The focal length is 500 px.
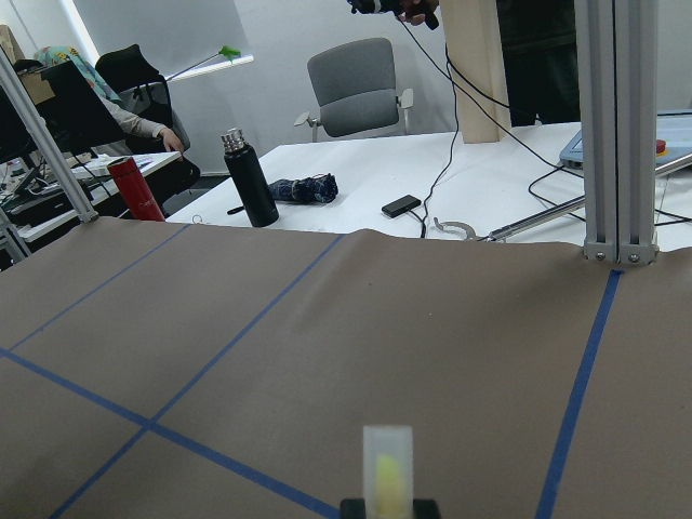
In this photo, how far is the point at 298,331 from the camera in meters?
0.62

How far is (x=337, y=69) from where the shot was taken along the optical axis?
264.1 centimetres

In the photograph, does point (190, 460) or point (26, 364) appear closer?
point (190, 460)

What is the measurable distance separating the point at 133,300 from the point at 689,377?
75.7 cm

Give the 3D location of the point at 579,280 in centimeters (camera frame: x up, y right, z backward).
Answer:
(-2.5, 25.5, -54.8)

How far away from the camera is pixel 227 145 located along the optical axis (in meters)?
1.10

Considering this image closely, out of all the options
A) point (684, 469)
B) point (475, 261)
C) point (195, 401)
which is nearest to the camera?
point (684, 469)

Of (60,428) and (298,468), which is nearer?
(298,468)

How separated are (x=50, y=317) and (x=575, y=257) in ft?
2.73

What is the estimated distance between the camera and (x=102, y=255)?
41.09 inches

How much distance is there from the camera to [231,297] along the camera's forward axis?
73.6 centimetres

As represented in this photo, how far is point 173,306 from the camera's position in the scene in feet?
2.51

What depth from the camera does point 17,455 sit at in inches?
22.47

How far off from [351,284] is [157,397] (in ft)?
0.91

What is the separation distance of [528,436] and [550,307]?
0.17 meters

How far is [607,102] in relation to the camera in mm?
466

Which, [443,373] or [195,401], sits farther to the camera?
[195,401]

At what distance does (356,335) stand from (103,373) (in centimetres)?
35.2

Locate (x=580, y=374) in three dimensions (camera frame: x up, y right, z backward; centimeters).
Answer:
(-10.4, 20.8, -44.3)

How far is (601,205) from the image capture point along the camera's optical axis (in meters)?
0.53

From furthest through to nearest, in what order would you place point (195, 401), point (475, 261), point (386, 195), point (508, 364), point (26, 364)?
1. point (386, 195)
2. point (26, 364)
3. point (475, 261)
4. point (195, 401)
5. point (508, 364)

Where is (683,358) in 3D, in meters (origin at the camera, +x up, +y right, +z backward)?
(-0.086, 0.289, -0.426)

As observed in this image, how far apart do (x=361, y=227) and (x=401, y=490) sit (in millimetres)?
900
